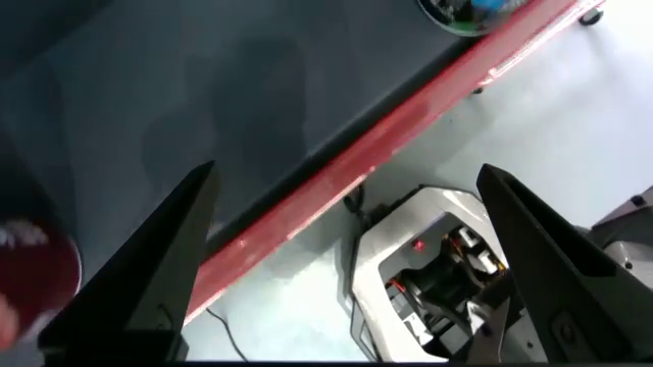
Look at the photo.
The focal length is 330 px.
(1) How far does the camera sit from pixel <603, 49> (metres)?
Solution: 1.268 metres.
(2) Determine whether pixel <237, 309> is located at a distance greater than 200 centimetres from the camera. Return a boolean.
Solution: False
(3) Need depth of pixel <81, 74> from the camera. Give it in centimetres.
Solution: 18.9 centimetres.
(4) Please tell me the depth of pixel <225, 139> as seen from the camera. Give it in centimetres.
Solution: 19.0 centimetres.
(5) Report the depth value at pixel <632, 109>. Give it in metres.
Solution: 1.259 metres.
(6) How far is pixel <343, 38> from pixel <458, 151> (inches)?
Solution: 45.1 inches.
